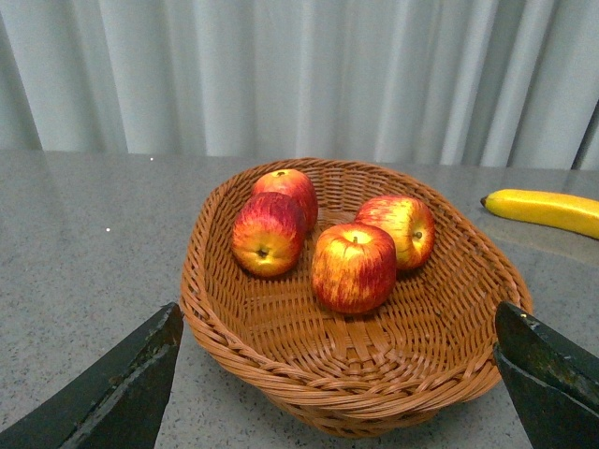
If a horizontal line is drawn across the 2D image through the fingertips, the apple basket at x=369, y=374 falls below it.
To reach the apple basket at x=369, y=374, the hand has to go right.
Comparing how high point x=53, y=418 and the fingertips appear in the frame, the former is lower.
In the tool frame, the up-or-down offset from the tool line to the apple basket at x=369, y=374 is 14.2cm down.
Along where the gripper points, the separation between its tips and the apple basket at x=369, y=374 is 9.2cm.
